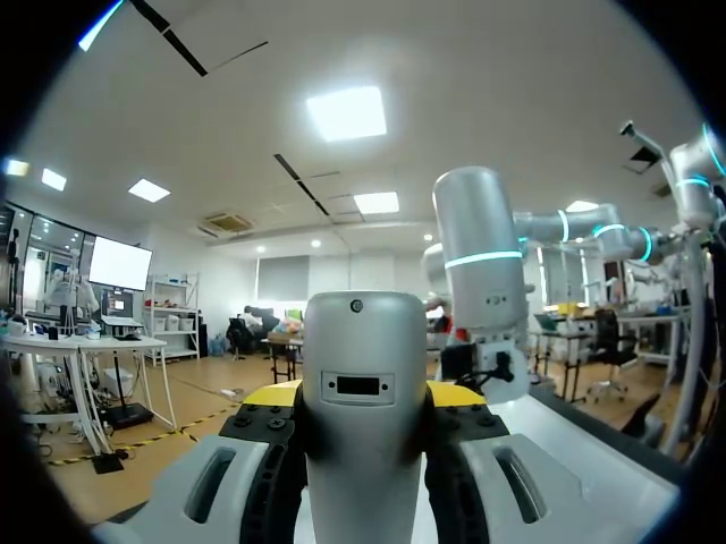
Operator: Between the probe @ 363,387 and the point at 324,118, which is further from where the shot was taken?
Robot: The point at 324,118
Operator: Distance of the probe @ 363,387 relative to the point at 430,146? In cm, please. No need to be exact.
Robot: 263 centimetres
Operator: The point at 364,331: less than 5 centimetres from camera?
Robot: No
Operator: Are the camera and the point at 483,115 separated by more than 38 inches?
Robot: Yes
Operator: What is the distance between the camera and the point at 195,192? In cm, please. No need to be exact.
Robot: 256 centimetres
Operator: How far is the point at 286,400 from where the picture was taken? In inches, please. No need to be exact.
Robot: 3 inches
